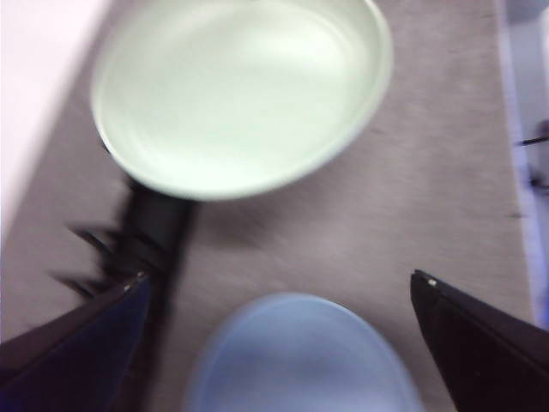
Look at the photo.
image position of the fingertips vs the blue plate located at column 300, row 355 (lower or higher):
higher
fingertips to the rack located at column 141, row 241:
34.3 centimeters
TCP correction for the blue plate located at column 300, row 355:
1.8 centimeters right; 17.6 centimeters down
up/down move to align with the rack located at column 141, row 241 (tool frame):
11.8 centimeters down
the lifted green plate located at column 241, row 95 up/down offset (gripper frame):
4.5 centimeters up
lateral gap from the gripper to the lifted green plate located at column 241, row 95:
3.3 centimeters left
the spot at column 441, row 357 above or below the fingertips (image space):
below
